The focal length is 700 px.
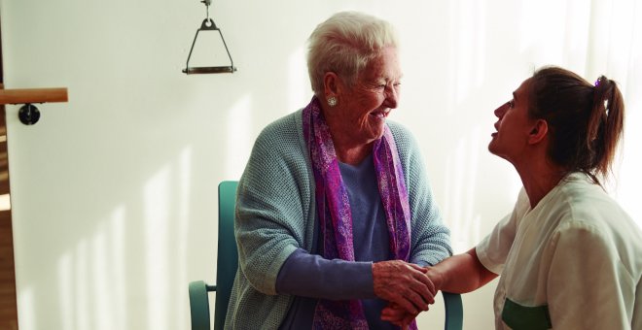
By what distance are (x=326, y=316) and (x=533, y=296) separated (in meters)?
0.50

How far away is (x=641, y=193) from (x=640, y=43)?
20.3 inches

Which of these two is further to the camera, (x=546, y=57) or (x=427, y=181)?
(x=546, y=57)

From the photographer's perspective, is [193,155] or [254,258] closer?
[254,258]

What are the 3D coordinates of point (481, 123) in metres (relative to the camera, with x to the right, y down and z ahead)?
(0.67, -0.17, 2.92)

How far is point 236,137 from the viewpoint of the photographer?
268cm

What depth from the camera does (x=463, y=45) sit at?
9.35 feet

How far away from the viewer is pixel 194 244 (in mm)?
2697

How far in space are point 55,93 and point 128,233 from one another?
2.21 feet

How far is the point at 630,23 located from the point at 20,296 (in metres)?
2.37

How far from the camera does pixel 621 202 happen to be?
8.12 feet

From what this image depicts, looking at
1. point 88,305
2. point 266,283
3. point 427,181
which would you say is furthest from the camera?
point 88,305

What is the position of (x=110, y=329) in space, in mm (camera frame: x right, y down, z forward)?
(-806, 631, 2664)

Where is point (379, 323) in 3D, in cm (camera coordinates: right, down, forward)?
(15, 40, 175)

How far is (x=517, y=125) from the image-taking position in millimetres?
1543

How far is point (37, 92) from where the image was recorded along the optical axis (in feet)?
6.99

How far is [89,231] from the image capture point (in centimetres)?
257

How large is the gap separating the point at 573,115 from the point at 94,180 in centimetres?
175

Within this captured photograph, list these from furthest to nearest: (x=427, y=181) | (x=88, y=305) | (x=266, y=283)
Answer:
(x=88, y=305)
(x=427, y=181)
(x=266, y=283)

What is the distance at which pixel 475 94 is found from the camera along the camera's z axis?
2893 millimetres

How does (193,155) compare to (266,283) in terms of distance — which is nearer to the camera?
(266,283)

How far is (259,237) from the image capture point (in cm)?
163

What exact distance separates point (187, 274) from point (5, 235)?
0.68 m
